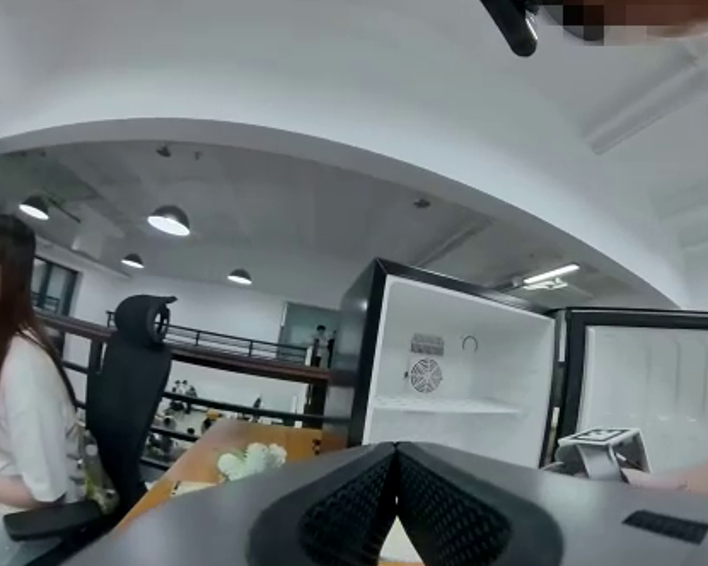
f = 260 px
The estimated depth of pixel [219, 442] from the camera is 62.7 cm.
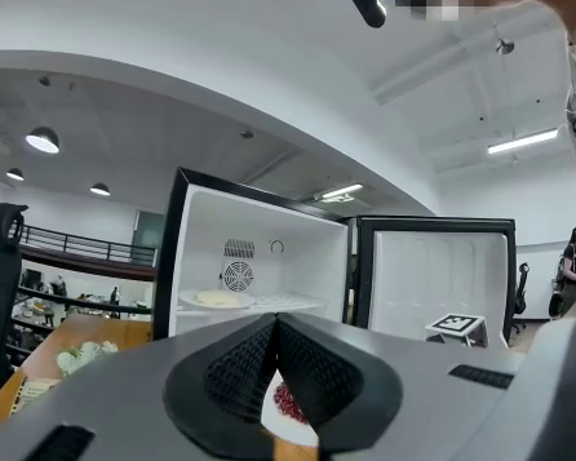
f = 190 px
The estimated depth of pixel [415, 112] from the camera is 252.4 cm.
